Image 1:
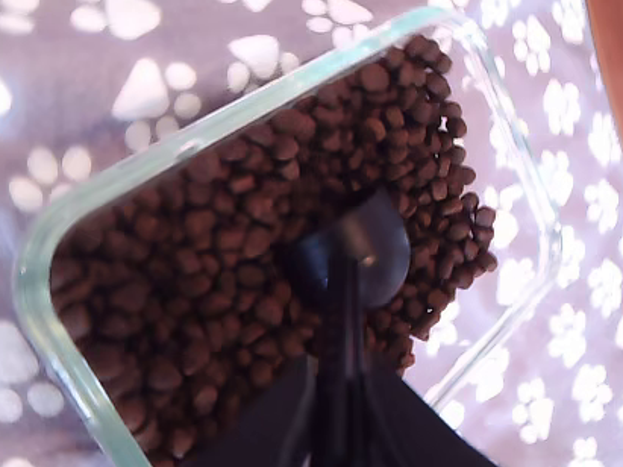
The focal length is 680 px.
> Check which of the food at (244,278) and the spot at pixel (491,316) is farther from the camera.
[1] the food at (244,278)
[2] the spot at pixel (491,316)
[2]
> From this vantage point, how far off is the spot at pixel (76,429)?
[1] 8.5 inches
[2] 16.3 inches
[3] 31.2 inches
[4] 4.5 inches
[1]
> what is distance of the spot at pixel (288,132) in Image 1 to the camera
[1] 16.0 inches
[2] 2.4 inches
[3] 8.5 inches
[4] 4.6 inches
[3]
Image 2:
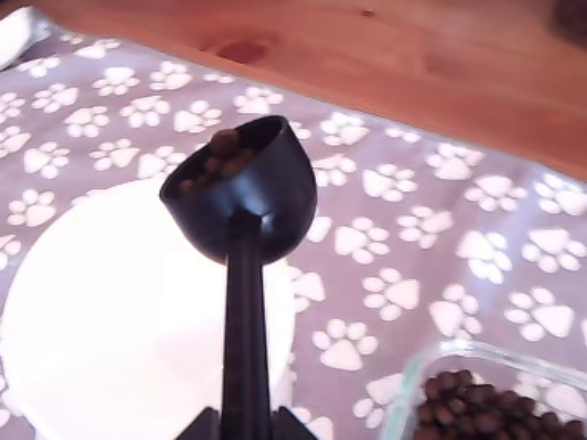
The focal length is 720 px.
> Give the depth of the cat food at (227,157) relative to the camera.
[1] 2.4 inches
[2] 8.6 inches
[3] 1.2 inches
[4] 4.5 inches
[2]
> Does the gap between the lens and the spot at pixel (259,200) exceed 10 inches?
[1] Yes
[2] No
[2]
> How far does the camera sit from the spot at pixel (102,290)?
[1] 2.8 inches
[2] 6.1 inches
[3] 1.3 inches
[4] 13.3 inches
[4]
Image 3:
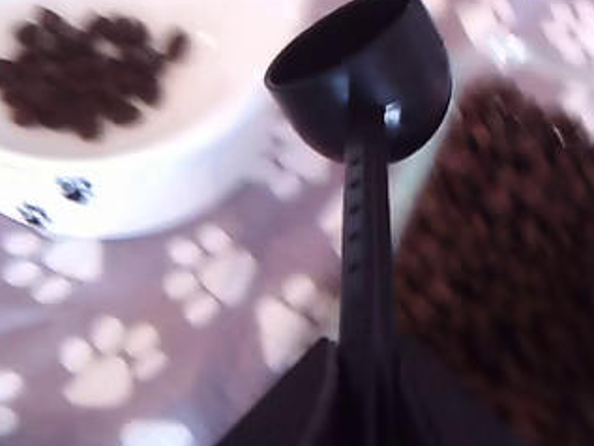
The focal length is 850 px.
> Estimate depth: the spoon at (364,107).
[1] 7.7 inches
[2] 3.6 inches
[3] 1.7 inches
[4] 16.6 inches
[1]
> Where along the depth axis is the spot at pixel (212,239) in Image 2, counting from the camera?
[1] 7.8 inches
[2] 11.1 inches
[1]
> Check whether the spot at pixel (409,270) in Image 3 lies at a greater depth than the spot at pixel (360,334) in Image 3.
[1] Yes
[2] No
[1]
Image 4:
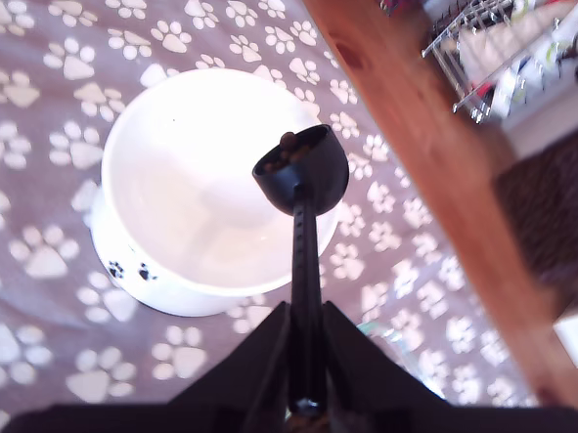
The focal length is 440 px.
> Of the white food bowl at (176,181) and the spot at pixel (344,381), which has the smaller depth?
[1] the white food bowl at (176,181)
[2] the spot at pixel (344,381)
[2]
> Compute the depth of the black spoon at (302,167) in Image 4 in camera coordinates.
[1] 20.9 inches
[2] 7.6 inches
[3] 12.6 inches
[2]
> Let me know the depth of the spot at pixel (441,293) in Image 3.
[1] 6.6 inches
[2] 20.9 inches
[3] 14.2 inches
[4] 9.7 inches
[4]
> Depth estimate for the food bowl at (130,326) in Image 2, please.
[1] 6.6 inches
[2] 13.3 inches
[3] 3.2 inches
[2]
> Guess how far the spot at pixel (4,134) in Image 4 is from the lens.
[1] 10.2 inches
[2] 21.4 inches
[1]
